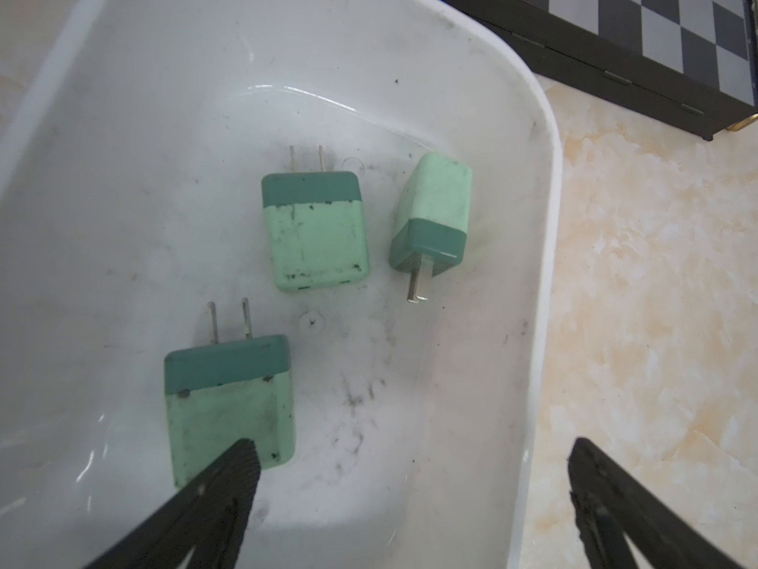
distance, fingertips to the white plastic tub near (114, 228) ... 0.13 m
